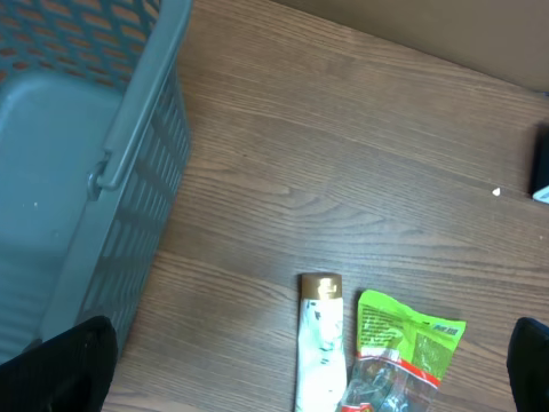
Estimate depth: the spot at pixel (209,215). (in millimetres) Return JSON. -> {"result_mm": 472}
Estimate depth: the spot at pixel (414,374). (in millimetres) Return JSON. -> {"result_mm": 413}
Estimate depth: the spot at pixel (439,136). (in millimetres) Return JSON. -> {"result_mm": 503}
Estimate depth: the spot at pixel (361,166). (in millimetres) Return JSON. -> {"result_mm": 492}
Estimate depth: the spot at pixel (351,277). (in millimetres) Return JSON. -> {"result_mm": 468}
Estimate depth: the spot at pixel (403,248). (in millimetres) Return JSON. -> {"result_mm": 476}
